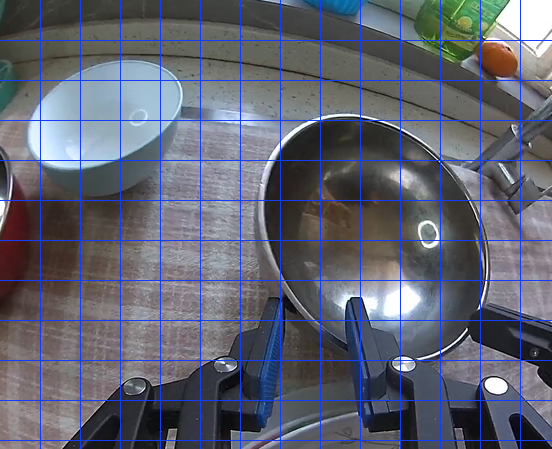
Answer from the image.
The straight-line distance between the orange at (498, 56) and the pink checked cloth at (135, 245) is 523mm.
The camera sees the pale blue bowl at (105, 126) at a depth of 192mm.
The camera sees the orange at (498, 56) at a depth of 322mm.
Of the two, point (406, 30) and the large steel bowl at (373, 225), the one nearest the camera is the large steel bowl at (373, 225).
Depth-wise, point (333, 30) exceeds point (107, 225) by 122mm.
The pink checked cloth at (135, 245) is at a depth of 187mm.
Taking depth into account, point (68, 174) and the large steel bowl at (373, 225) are 183mm apart.
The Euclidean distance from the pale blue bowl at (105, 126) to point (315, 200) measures 162mm.
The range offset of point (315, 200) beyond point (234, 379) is 102mm.
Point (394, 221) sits 184mm from the camera.
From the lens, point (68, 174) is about 136mm away.
